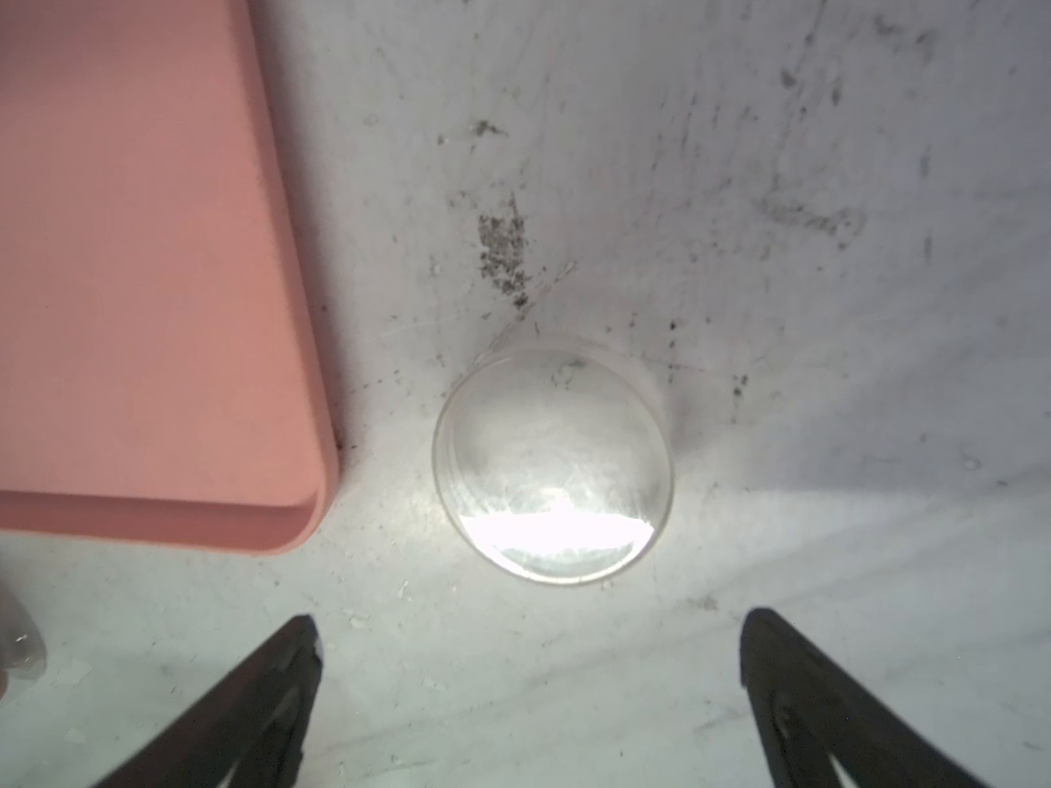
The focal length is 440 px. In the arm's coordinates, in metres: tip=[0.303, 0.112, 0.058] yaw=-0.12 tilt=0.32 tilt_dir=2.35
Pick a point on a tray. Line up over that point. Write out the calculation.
Tray: at (75, 238)
Going straight down, the gripper lands at: (566, 520)
Gap right in the image: about -0.161 m
Gap up in the image: about 0.077 m
Image right, in the arm's axes = (cos(yaw), sin(yaw)) = (cos(-0.12), sin(-0.12)) = (0.993, -0.120)
Image up, in the arm's axes = (-sin(yaw), cos(yaw)) = (0.120, 0.993)
Move = gap right * image right + gap up * image up = -0.161 * (0.993, -0.120) + 0.077 * (0.120, 0.993) = (-0.151, 0.096) m
Target = tip + move = (0.303, 0.112) + (-0.151, 0.096) = (0.152, 0.208) m
Length of the move = sqrt((-0.151)^2 + 0.096^2) = 0.179 m
Already lined up (within 0.02 m)? 0.179 >= 0.02, so no
